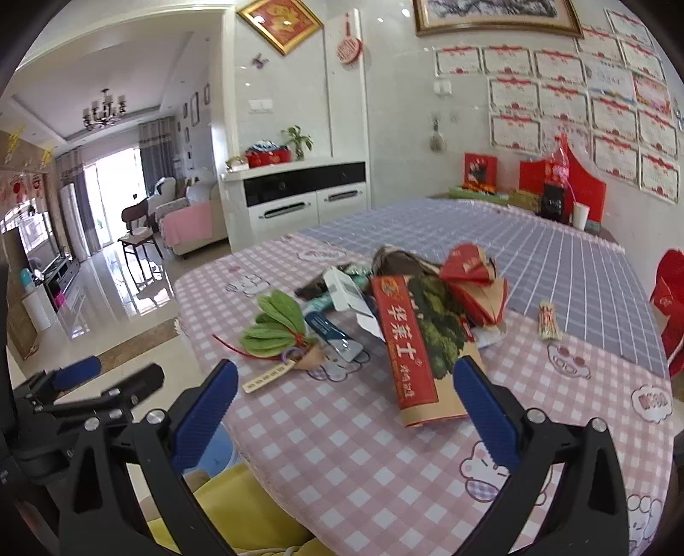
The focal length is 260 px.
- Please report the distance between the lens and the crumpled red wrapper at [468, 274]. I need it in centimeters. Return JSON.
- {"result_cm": 24.6}
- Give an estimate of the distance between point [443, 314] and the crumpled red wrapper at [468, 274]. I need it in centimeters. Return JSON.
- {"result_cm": 4.9}
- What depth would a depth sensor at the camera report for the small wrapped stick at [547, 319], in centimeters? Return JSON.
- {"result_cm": 26.6}
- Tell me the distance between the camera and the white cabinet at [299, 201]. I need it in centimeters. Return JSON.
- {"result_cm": 140.8}
